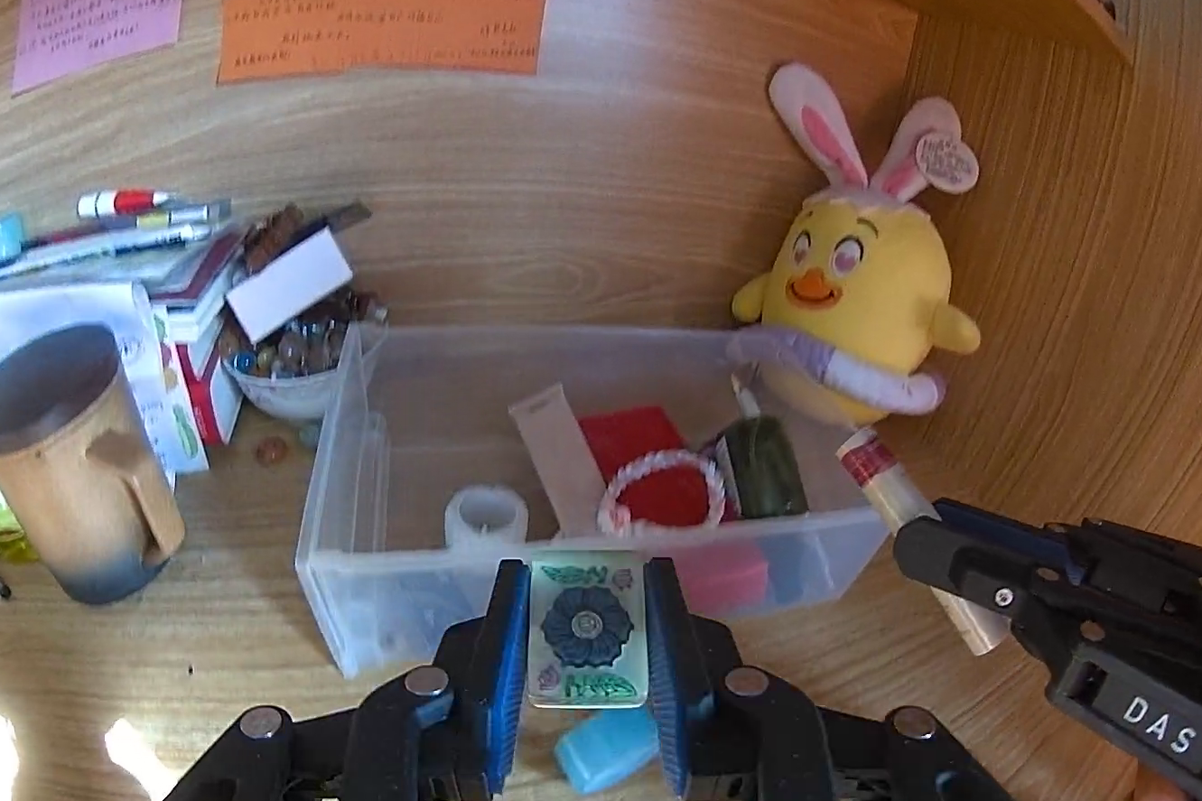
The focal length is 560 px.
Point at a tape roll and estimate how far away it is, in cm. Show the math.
Location: (486, 513)
Endpoints: (444, 518), (527, 518)
Apparent span = 527 - 444 = 83 px
Real span: about 3.8 cm
Depth = focal length * real span / apparent span = 560 * 3.8 / 83 = 25.6 cm
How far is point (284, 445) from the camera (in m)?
0.304
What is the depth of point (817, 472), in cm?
30.0
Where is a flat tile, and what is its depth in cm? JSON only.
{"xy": [587, 635], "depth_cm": 11.7}
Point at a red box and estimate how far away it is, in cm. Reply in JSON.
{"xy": [644, 448], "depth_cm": 30.8}
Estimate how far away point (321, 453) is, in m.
0.197
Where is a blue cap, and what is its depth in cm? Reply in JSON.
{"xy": [608, 748], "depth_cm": 16.8}
